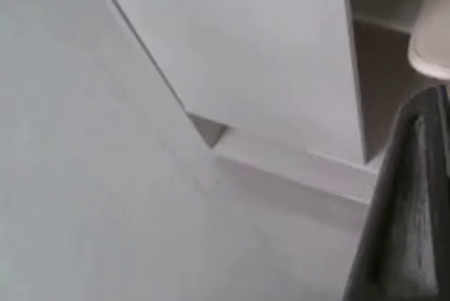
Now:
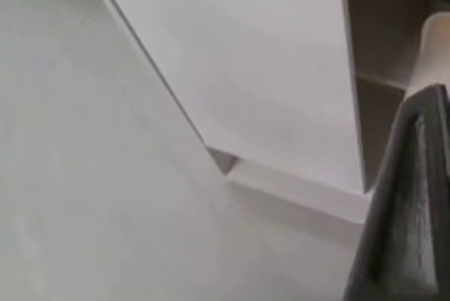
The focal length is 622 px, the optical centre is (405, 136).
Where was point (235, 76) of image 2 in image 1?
[211, 15]
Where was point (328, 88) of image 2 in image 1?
[319, 22]
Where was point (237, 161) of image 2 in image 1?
[225, 132]
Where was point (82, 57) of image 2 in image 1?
[57, 25]
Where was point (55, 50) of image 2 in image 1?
[28, 17]
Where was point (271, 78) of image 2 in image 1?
[252, 14]
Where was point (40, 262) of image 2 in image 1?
[6, 246]
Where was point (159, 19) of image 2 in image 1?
out of view
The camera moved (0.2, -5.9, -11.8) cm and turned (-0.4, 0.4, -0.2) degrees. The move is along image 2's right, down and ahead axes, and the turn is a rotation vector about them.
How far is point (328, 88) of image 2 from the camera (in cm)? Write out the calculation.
Same point in image 1: (319, 22)
Lens distortion: small
Corrected for the turn = (319, 22) rotated by (0.4, -0.4, 0.2) degrees = (315, 17)
Parallax in y = 17 - 88 = -71 px
Pixels from centre = 17 - 136 = -119 px
Depth = (focal length * move down - pixels from centre * move ahead) / parallax = (622 * (-5.9) - (-119) * (-11.8)) / (-71) = (-3669.8 - 1404.2) / (-71) = -5074 / (-71) = 71.5 cm
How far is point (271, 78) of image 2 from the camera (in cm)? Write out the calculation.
Same point in image 1: (252, 14)
Lens distortion: small
Corrected for the turn = (252, 14) rotated by (0.4, -0.4, 0.2) degrees = (248, 9)
Parallax in y = 9 - 78 = -69 px
Pixels from centre = 9 - 136 = -127 px
Depth = (focal length * move down - pixels from centre * move ahead) / parallax = (622 * (-5.9) - (-127) * (-11.8)) / (-69) = (-3669.8 - 1498.6) / (-69) = -5168.4 / (-69) = 74.9 cm
